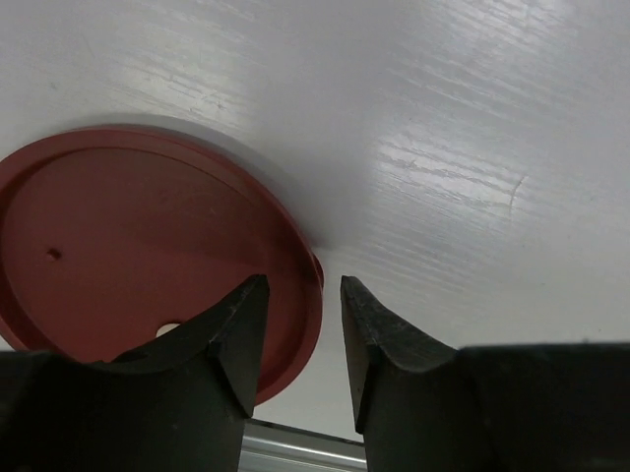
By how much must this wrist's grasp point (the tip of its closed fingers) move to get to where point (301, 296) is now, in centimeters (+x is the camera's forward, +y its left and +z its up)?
(1.8, 0.1, -0.8)

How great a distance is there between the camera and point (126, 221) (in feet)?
0.488

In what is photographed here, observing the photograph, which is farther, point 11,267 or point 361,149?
point 11,267

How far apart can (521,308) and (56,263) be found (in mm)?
205

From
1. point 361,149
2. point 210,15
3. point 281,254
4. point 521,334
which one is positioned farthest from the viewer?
point 521,334

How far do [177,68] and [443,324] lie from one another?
0.153 metres

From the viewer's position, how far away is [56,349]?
0.621 ft

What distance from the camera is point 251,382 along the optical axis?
122 mm

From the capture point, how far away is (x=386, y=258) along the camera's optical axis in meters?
0.162

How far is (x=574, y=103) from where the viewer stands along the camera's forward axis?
0.126 metres

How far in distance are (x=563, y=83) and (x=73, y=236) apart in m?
0.186

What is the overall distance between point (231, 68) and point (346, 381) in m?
0.161

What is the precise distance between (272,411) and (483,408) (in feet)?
0.689

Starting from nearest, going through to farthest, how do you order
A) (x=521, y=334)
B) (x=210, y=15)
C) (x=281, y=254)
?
1. (x=210, y=15)
2. (x=281, y=254)
3. (x=521, y=334)

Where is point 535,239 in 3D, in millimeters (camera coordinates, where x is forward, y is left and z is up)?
(156, -89, 1)

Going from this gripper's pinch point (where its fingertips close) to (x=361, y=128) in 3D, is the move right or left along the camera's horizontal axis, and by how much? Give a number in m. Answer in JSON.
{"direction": "right", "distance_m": 0.021}

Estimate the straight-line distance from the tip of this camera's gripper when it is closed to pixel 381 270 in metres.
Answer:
0.037

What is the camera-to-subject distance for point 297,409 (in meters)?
0.221

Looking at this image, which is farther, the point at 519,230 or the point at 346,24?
the point at 519,230

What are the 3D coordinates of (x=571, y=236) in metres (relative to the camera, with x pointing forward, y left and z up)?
(0.155, -0.103, 0.002)

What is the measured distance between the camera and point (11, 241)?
15.4 cm

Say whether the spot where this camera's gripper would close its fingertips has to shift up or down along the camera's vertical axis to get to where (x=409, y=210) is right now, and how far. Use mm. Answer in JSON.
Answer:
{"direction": "up", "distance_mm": 28}

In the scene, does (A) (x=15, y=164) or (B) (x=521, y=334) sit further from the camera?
(B) (x=521, y=334)

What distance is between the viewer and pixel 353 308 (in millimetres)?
109

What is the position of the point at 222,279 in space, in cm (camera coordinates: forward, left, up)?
(16.3, 4.0, -1.6)

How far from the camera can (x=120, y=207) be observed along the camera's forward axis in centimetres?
14.5

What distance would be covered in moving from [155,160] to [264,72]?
49 mm
